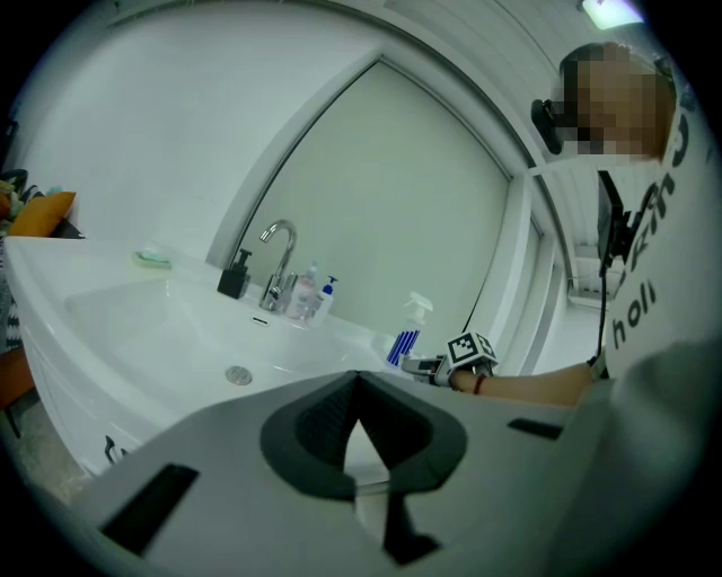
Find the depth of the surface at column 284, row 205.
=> about 66.7 centimeters
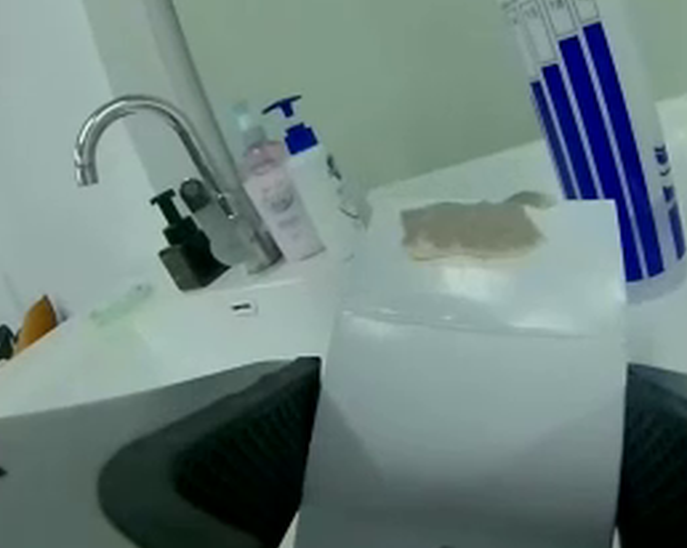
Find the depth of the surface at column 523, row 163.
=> about 34.1 centimeters
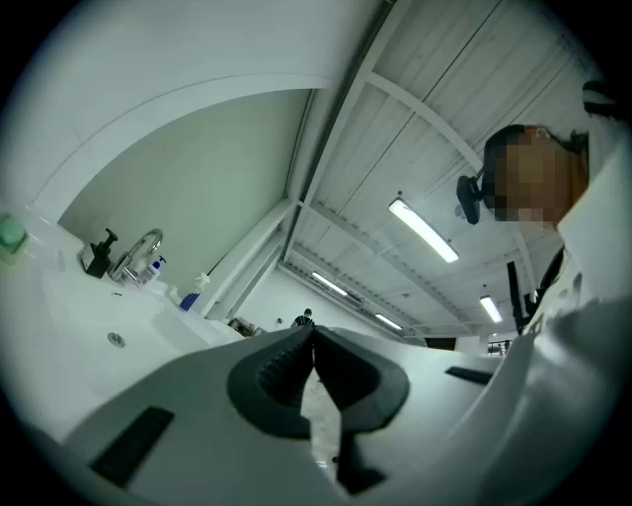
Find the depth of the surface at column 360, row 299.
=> about 436.8 centimeters
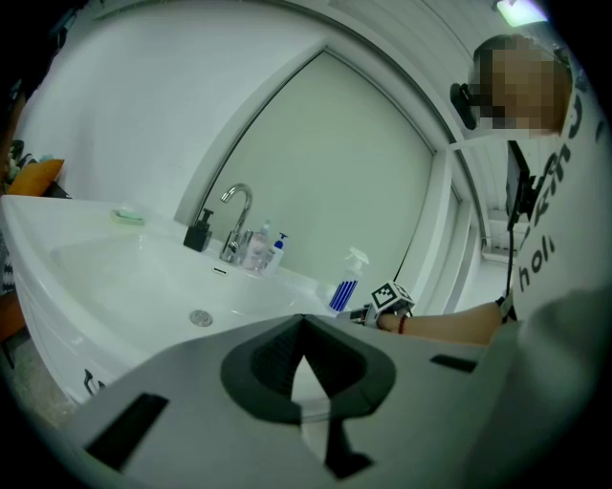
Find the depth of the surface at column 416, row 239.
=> about 115.2 centimeters
